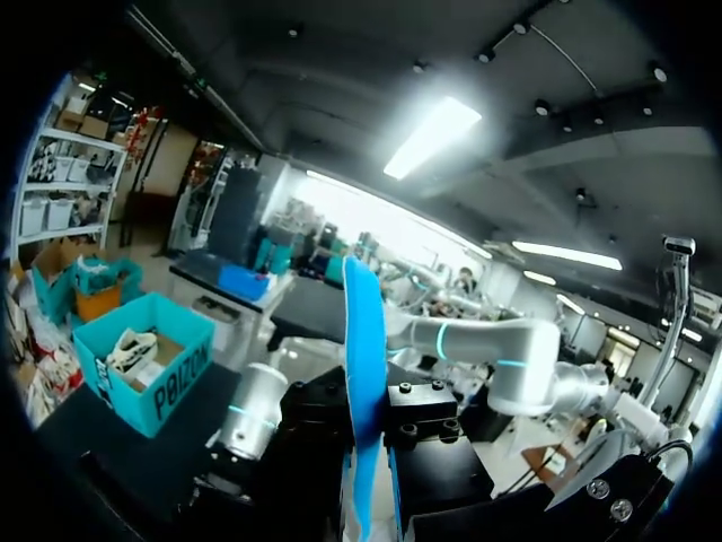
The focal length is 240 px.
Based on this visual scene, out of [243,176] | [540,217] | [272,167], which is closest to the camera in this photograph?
[243,176]

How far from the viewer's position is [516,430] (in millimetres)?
2029

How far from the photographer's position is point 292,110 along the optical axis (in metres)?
3.324

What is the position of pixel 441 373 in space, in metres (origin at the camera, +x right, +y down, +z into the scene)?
(0.724, 0.936, 2.129)

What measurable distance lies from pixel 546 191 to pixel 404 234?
3.091 meters

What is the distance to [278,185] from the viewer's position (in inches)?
183.49

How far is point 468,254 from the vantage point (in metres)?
5.095

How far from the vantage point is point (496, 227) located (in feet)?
15.409

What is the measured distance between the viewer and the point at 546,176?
7.317ft

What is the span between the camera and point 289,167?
4.730 meters

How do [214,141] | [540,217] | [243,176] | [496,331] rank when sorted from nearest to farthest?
[496,331]
[243,176]
[540,217]
[214,141]

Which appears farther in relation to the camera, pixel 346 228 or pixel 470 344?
pixel 346 228

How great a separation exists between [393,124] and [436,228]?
2.650 m

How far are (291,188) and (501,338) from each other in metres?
5.209

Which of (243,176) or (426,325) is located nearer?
(426,325)

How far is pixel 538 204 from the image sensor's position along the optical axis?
9.491 ft

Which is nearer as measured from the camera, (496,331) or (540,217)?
(496,331)

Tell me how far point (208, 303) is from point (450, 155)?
341.9cm

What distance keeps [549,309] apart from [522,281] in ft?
4.268

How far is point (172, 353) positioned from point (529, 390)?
963 millimetres

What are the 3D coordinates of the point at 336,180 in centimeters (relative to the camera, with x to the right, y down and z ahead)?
(-64.7, -203.8, 469.0)

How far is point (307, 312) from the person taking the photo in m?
1.595

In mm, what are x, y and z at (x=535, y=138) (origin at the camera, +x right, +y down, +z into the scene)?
(1674, -1389, 1637)
